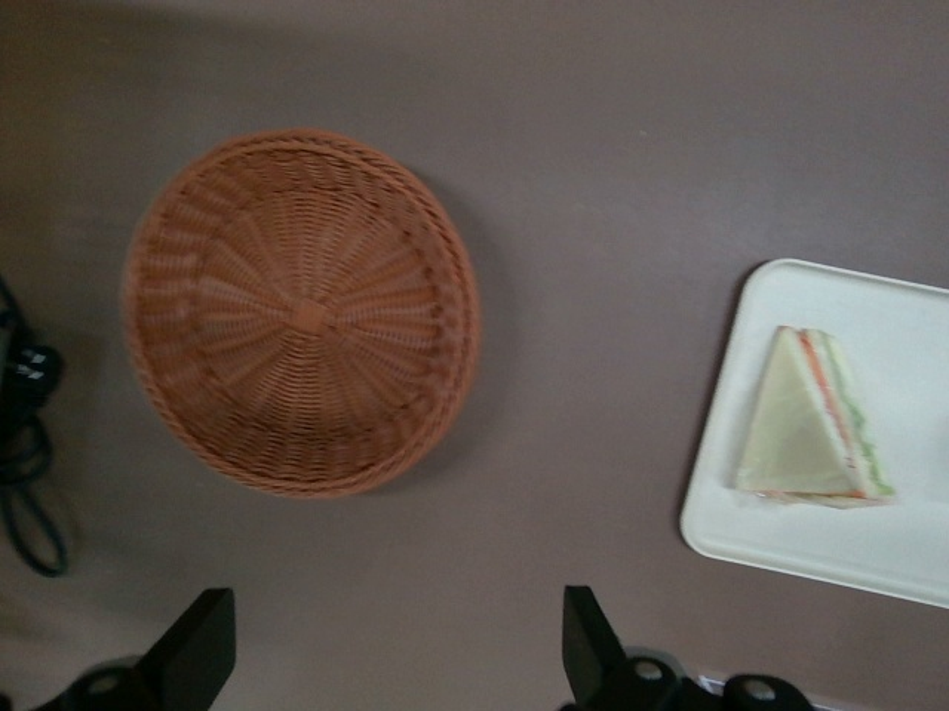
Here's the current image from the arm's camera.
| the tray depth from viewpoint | 0.470 metres |
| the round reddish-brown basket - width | 0.289 metres |
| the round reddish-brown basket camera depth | 0.500 metres |
